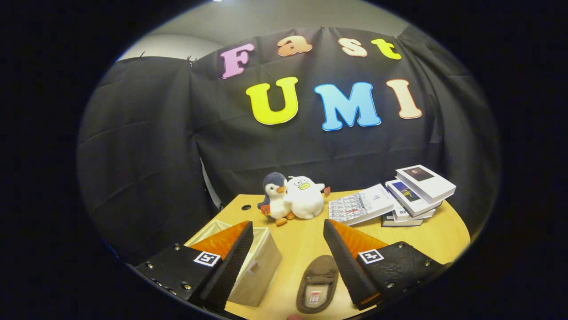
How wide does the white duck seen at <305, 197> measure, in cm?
16.0 centimetres
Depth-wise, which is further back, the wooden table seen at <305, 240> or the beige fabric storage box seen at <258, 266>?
the wooden table
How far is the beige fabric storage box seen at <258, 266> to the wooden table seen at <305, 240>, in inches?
9.7 inches
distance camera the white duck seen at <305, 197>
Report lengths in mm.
555 millimetres
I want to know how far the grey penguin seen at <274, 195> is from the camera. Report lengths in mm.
562 millimetres
